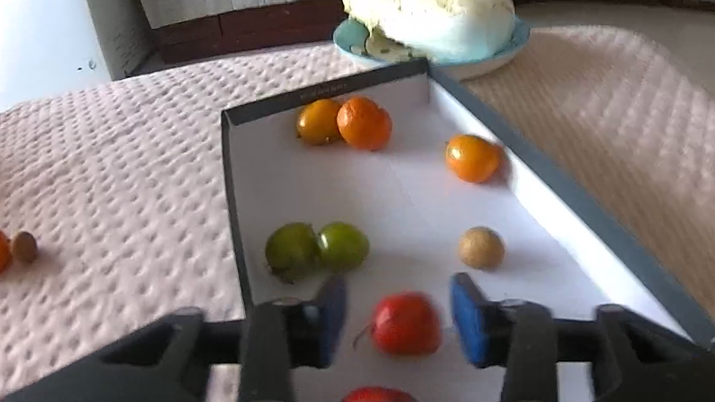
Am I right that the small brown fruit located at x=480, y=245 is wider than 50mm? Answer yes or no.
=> No.
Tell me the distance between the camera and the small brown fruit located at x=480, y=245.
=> About 223mm.
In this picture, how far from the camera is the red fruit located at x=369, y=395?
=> About 157mm.
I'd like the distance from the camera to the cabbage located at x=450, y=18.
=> About 392mm.
